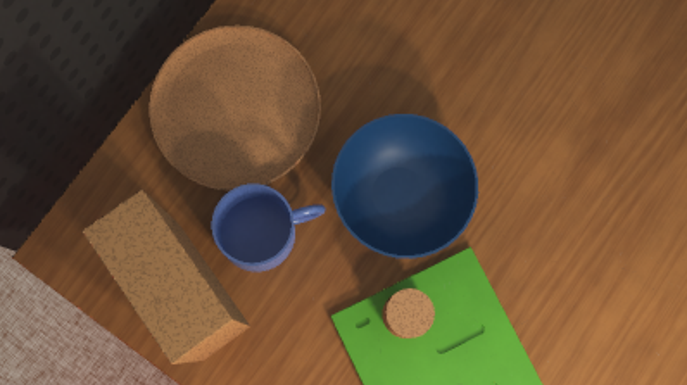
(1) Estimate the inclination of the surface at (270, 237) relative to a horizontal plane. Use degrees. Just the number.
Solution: 0
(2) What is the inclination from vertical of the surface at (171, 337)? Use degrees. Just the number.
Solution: 90
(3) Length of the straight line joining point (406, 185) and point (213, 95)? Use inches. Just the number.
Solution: 10
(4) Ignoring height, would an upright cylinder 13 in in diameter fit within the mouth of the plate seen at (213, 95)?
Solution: nope
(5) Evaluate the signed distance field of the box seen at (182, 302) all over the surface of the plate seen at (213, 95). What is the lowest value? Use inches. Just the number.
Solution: 2
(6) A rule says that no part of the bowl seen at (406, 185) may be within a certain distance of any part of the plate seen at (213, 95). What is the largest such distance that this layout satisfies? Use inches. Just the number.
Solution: 2
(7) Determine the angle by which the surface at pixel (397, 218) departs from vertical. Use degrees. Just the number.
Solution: 85
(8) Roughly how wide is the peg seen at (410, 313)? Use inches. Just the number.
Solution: 2
